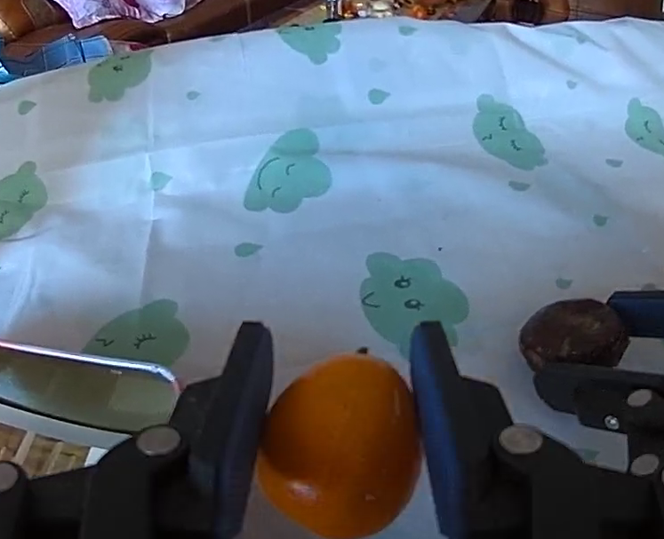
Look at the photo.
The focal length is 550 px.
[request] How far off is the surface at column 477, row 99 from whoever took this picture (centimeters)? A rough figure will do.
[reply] 34 centimeters
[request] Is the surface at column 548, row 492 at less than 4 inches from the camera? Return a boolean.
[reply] true
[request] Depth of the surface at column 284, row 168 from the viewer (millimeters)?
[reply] 308 millimeters
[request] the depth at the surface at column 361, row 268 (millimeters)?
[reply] 247 millimeters
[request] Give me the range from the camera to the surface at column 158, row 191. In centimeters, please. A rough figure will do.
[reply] 30 centimeters
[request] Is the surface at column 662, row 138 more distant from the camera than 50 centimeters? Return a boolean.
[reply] false
